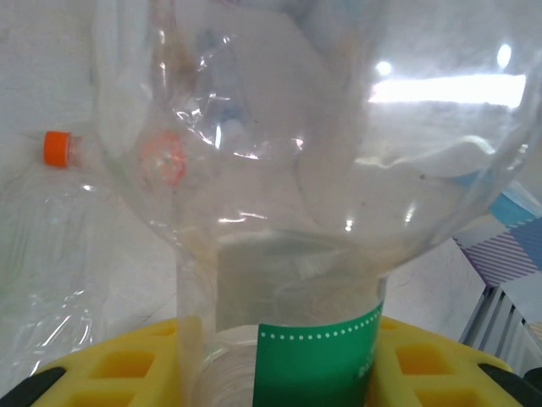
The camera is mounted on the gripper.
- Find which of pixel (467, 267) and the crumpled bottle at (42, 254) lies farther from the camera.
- I think pixel (467, 267).
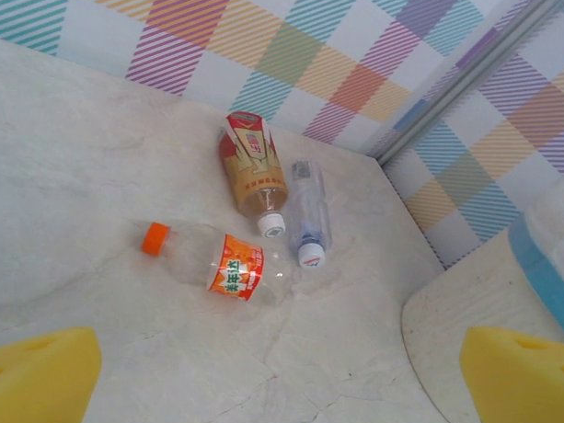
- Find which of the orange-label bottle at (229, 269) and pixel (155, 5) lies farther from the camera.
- I think pixel (155, 5).
